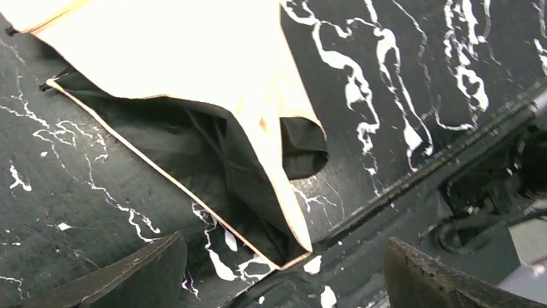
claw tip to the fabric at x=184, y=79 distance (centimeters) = 11.0
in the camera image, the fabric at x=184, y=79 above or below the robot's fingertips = above
